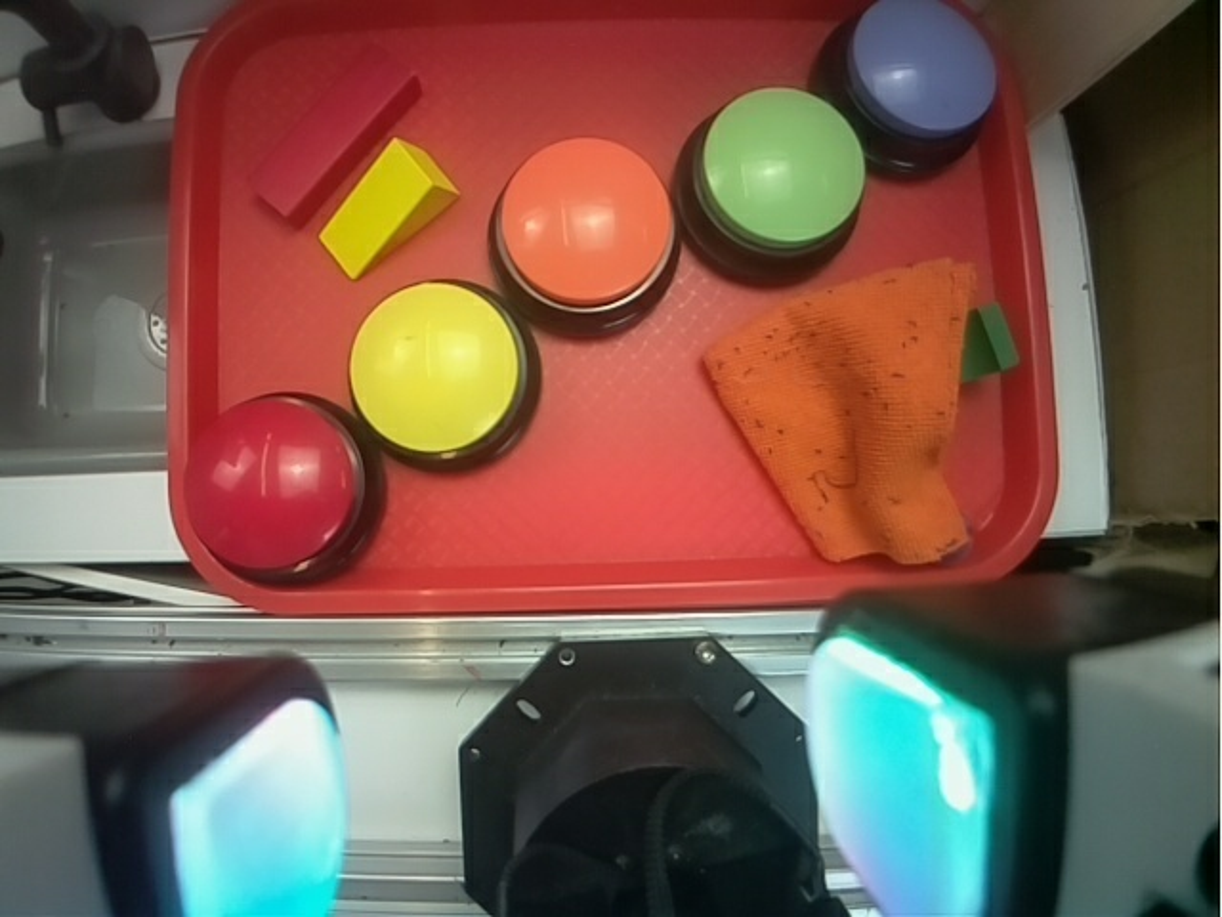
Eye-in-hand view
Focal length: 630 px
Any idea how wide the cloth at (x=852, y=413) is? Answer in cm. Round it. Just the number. 9
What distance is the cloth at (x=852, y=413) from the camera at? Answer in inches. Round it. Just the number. 10
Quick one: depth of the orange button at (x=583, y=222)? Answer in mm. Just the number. 261
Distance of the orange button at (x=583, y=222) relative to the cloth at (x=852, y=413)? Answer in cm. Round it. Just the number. 14
